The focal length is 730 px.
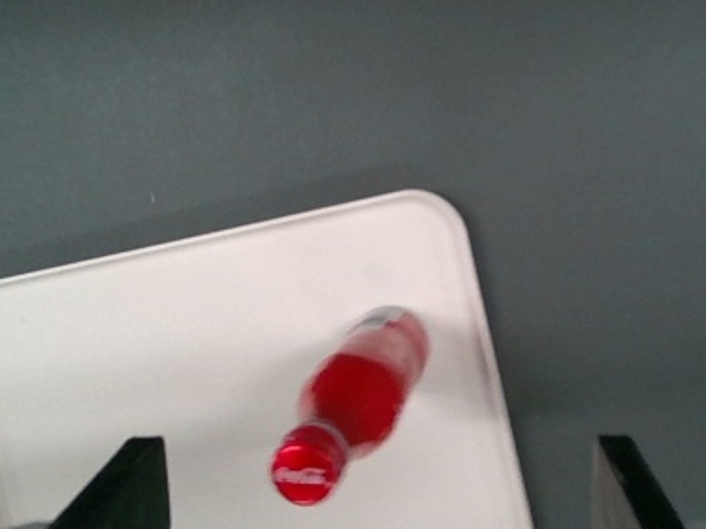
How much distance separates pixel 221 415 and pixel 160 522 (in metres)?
0.337

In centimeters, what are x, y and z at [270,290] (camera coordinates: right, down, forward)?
(-5.0, 1.5, 45.7)

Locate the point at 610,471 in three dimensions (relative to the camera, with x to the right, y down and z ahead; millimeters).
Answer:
(43, 34, 120)

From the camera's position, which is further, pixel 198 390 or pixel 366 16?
pixel 198 390

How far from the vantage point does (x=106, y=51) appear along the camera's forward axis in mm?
457

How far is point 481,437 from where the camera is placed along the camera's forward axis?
17.46 inches

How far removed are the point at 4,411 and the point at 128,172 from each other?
0.601 ft

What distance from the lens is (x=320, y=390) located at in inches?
12.59

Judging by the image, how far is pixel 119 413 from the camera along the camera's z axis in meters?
0.492

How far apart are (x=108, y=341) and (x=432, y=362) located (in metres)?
0.209

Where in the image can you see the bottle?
[354,398]

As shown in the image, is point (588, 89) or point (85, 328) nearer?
point (588, 89)

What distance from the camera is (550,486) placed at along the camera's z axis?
0.445 metres

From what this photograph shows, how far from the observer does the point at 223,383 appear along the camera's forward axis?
1.551ft

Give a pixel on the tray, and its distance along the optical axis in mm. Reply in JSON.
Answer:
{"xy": [130, 352], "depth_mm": 484}

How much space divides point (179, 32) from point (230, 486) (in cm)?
28.8

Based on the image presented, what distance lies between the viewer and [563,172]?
40.9cm

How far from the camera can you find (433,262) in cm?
43.5
